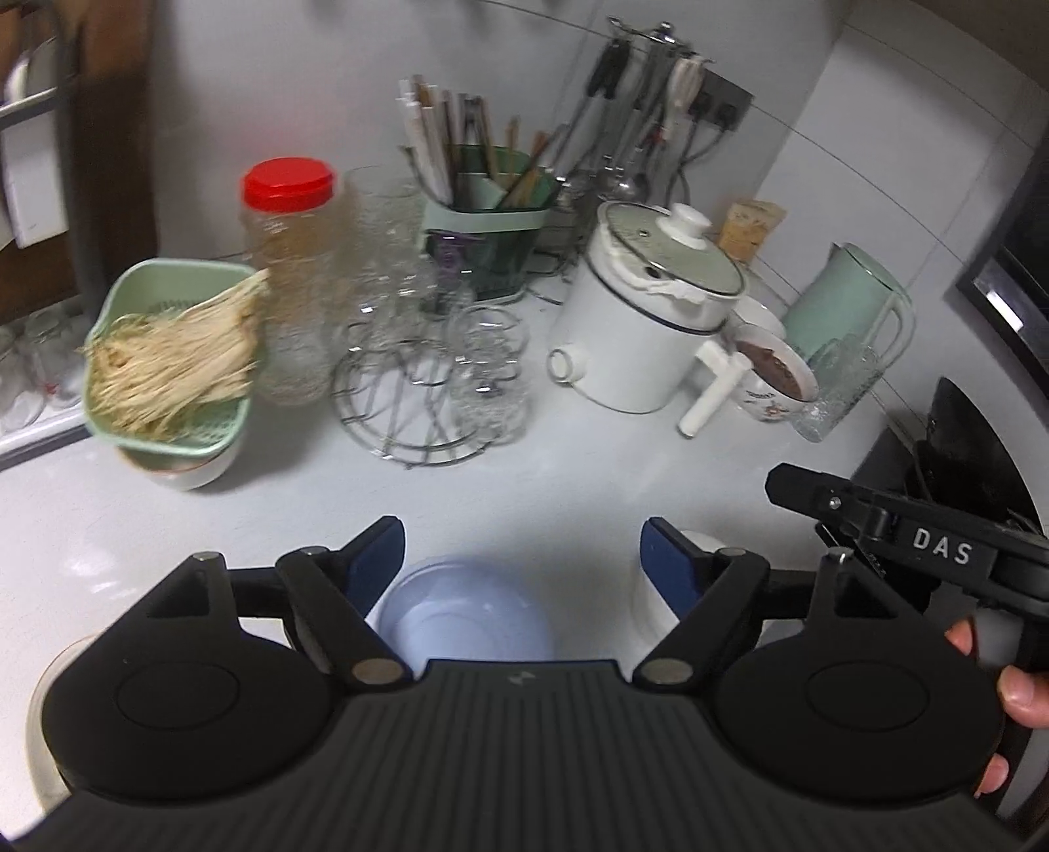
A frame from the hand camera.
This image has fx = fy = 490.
Q1. With a horizontal ruler's zero at the left edge of the photo, which has the smaller reading, the green colander at column 155, row 285 or the white cooker at column 653, row 288?
A. the white cooker B. the green colander
A1. B.

Q2. Which way, right or left, should the green colander at column 155, row 285 be pushed, as seen from the camera, to bring it to the middle of the picture?
A. right B. left
A2. A.

Q3. Should someone behind the camera, looking the same way, grab the red-lidded jar at column 286, row 193 with their left or right hand if they want to reach across their body?
A. left B. right
A3. B.

Q4. To start with the rightmost of the two items in the image, which should the arm pick up, the white cooker at column 653, row 288 or the red-lidded jar at column 286, row 193?
A. the white cooker B. the red-lidded jar
A4. A.

Q5. Compared with the white cooker at column 653, row 288, does the green colander at column 155, row 285 need the focus ring turned more toward minimum focus?
A. no B. yes
A5. B.

Q6. In a horizontally flipped, selfie-style version of this photo, is the white bowl at column 183, row 474 on the right or left?
A. right B. left
A6. A.

